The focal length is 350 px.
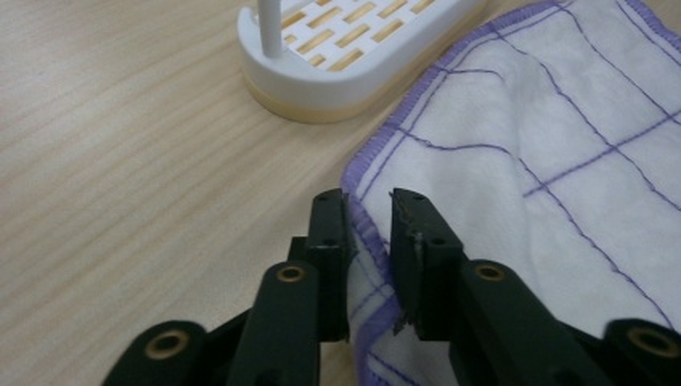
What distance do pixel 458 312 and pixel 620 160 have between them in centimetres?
13.7

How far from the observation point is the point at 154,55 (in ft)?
0.533

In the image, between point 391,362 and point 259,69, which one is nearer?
point 391,362

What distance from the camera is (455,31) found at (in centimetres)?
18.4

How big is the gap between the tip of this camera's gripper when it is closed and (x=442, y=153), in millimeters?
42

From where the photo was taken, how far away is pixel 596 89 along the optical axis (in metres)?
0.175

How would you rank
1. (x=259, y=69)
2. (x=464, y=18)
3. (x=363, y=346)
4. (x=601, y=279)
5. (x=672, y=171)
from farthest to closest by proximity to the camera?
(x=464, y=18), (x=672, y=171), (x=259, y=69), (x=601, y=279), (x=363, y=346)

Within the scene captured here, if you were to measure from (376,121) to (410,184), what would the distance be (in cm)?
4.2

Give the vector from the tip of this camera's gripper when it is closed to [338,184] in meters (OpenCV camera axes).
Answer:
(-0.011, -0.011, 0.020)

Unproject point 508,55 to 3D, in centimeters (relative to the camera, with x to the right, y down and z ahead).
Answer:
(8.3, -6.8, 17.2)

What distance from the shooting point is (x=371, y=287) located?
0.089 m

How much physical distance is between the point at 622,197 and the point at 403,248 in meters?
0.121

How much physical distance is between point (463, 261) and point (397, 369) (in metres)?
0.034

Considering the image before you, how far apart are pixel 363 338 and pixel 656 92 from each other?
0.201 meters

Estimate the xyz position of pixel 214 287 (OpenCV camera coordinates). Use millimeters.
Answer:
(-42, 31, 116)

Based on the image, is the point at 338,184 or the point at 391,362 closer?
the point at 391,362

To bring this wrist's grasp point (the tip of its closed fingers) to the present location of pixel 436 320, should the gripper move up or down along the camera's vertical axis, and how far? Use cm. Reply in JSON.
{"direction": "down", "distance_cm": 2.0}

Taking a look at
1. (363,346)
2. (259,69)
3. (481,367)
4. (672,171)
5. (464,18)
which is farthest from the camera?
(464,18)

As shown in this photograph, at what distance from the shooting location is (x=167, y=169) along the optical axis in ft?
0.443

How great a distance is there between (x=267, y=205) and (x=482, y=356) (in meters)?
0.091

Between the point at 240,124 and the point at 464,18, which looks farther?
the point at 464,18

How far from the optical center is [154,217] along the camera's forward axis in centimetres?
12.5

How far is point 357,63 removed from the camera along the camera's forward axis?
13.7cm

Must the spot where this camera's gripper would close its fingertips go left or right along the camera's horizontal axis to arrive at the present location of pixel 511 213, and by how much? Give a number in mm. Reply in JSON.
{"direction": "right", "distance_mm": 43}

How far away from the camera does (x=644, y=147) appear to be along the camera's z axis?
0.525 feet

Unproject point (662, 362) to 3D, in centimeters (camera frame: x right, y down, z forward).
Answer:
(4.8, 2.5, 5.1)

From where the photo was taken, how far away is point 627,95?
0.573 ft
